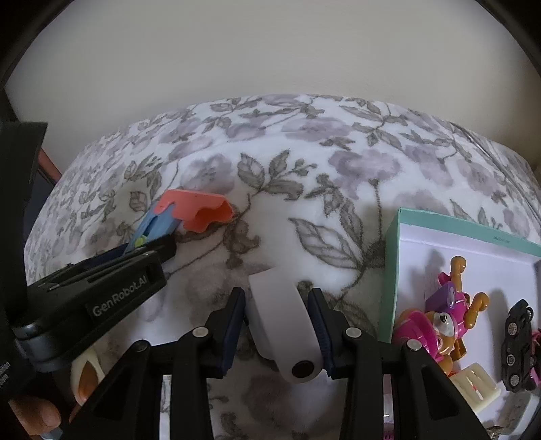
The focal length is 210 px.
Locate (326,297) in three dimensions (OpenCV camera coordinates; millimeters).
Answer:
(33, 37, 124)

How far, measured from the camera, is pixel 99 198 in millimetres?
235

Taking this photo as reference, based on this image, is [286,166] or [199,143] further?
[199,143]

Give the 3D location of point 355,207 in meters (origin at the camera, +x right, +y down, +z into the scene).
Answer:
(0.062, -0.023, 0.151)

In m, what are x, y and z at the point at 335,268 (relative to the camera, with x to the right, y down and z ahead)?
(0.041, 0.020, 0.132)

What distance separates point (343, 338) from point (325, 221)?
0.09m

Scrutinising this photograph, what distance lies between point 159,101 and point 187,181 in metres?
0.32

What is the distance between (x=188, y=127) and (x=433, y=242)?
34.0 centimetres

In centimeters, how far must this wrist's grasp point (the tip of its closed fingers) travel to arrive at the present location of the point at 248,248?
4.1

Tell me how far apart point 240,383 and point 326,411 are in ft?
0.18

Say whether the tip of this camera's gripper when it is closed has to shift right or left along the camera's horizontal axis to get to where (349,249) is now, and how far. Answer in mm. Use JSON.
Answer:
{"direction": "right", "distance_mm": 50}

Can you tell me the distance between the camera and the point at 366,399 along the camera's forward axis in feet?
0.14

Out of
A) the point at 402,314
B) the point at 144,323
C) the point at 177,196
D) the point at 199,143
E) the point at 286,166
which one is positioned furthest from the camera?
the point at 199,143

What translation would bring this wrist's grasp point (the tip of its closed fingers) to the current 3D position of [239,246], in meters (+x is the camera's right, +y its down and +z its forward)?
(-0.027, -0.031, 0.023)

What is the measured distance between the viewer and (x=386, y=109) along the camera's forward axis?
0.22 meters

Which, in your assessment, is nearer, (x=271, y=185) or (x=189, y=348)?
(x=189, y=348)

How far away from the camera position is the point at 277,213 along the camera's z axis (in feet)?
0.52

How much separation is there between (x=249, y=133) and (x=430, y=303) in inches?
9.54

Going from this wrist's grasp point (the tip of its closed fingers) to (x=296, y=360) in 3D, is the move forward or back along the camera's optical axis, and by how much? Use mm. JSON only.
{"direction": "back", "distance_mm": 52}

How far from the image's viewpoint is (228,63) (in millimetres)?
248

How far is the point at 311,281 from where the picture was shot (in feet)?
0.43

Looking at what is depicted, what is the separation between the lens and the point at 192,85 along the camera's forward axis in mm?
294

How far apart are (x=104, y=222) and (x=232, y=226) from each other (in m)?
0.19

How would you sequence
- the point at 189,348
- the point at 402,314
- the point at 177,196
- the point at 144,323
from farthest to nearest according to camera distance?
1. the point at 177,196
2. the point at 144,323
3. the point at 402,314
4. the point at 189,348

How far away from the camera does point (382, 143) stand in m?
0.18

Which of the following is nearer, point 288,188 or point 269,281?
point 269,281

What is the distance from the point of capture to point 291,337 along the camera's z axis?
83 mm
